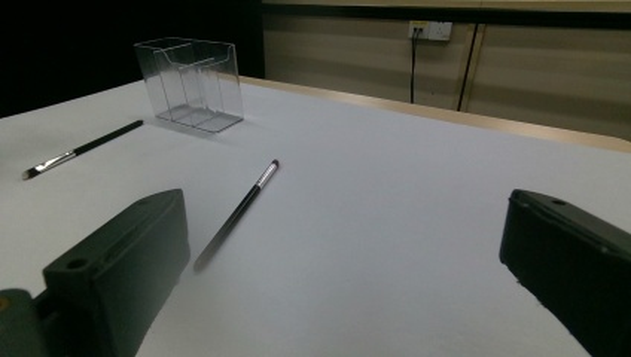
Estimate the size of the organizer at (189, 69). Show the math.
Actual size ≈ 12.5 cm
Opposite edges: (184, 40), (195, 128)
Apparent size = sqrt((195 - 184)^2 + (128 - 40)^2) = 89 px
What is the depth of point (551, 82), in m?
1.251
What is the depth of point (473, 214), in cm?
26.7
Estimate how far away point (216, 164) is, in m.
0.350
